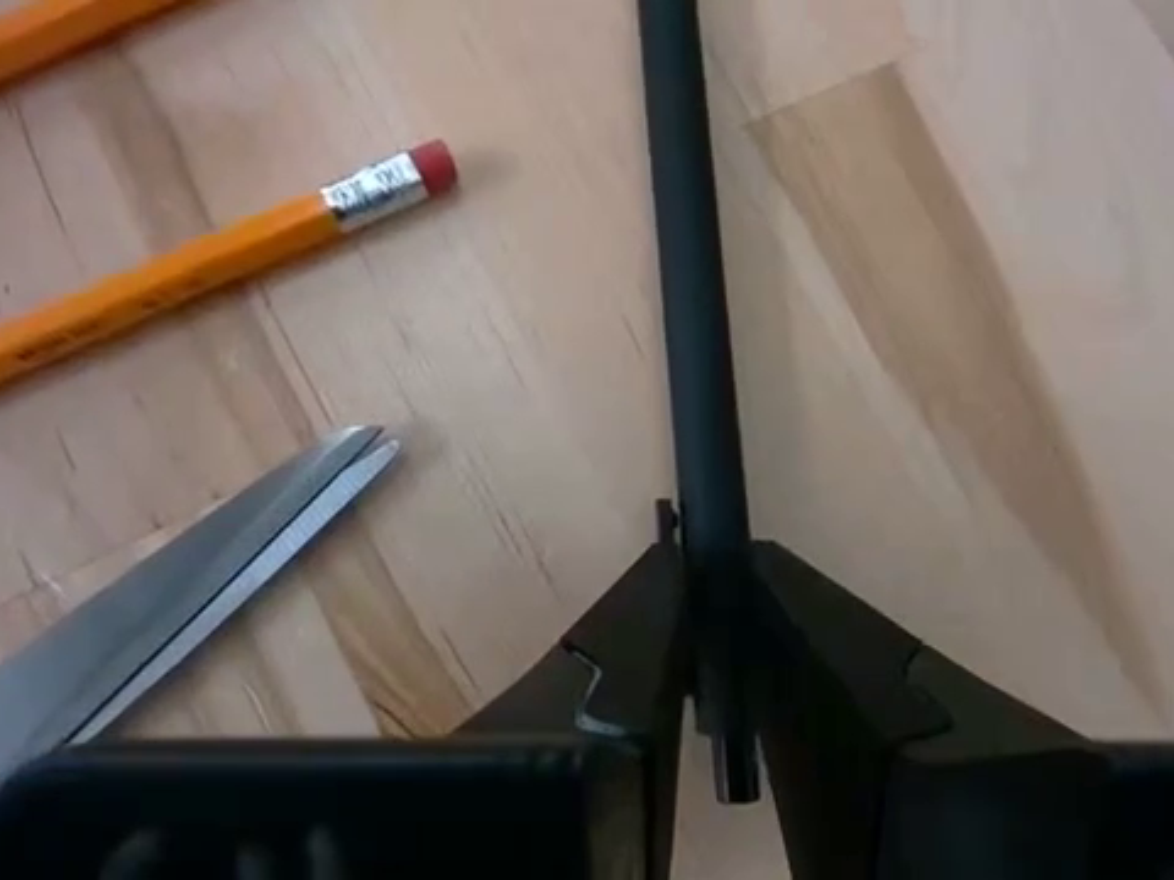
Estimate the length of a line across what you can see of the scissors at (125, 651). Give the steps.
Physical size ≈ 1.4 cm
Endpoints: (87, 603), (152, 685)
Apparent size = sqrt((152 - 87)^2 + (685 - 603)^2) = 105 px
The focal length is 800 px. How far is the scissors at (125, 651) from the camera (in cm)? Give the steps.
Distance from the camera = focal length * physical size / apparent size = 800 * 1.4 / 105 = 10.7 cm
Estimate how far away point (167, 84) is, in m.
0.117
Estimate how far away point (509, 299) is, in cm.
11.8
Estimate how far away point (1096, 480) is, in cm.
12.3
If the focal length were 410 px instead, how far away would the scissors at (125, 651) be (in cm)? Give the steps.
Distance from the camera = focal length * physical size / apparent size = 410 * 1.4 / 105 = 5.5 cm
